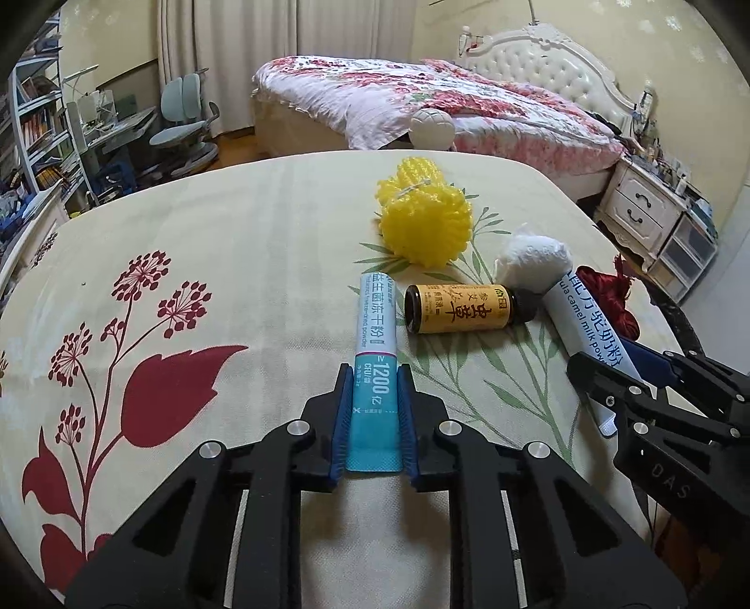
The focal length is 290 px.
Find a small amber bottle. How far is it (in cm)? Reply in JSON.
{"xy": [462, 309], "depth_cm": 13.1}
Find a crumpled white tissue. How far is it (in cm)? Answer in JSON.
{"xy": [535, 258], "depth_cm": 14.3}
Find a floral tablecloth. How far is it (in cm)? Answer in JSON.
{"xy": [188, 263], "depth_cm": 17.3}
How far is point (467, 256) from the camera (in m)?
0.189
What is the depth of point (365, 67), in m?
1.496
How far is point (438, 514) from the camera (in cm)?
9.0
